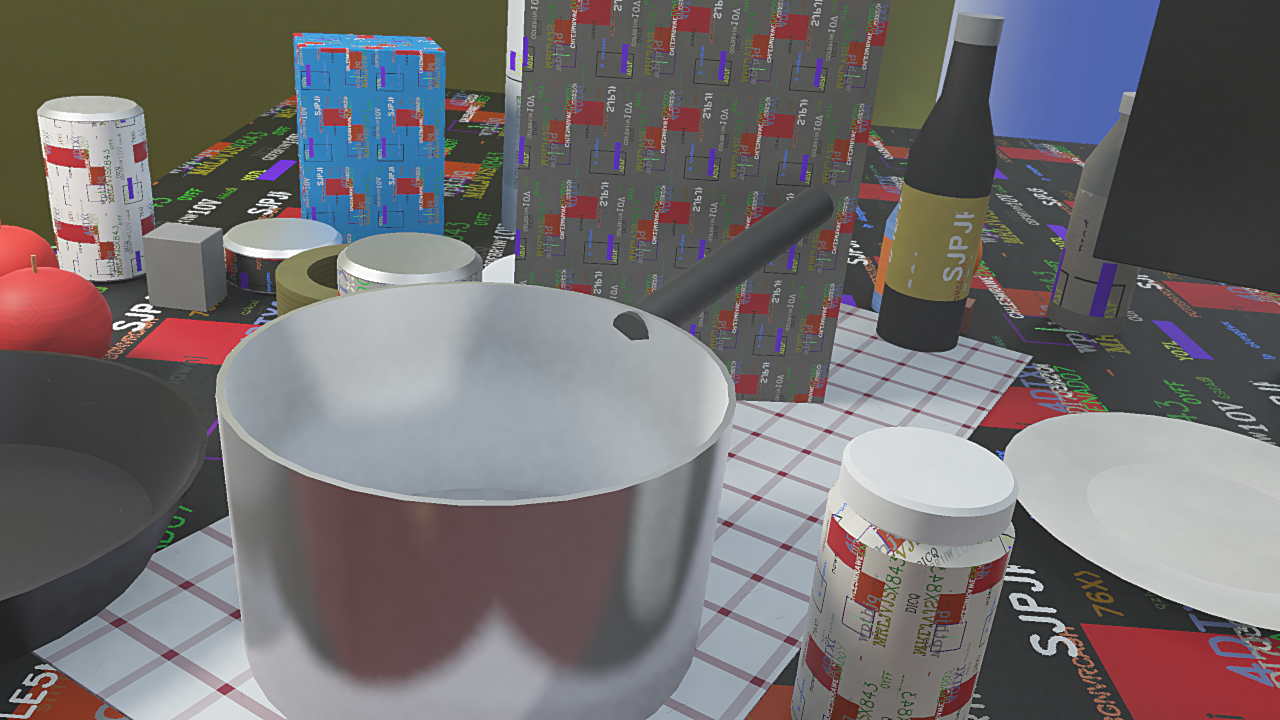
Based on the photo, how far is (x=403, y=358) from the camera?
52.2 centimetres

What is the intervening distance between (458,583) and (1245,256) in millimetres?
620

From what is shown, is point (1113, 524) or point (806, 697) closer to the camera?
point (806, 697)

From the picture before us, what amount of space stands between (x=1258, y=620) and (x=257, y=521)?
43.6 cm

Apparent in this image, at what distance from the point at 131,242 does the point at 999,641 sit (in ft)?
2.071

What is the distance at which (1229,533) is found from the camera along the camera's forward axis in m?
0.588

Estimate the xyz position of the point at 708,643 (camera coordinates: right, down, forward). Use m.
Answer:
(0.030, 0.122, 0.472)

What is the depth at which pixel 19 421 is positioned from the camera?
56.7cm

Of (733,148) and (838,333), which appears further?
(838,333)

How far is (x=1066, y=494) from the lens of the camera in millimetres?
602

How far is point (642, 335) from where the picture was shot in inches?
19.91

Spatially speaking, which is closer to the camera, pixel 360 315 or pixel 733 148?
pixel 360 315

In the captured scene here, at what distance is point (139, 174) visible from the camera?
2.524ft

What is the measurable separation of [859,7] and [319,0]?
2753mm

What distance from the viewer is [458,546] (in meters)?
0.350

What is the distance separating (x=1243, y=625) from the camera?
1.703ft

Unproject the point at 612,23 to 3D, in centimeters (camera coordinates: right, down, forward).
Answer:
(-1.5, -18.1, 59.1)

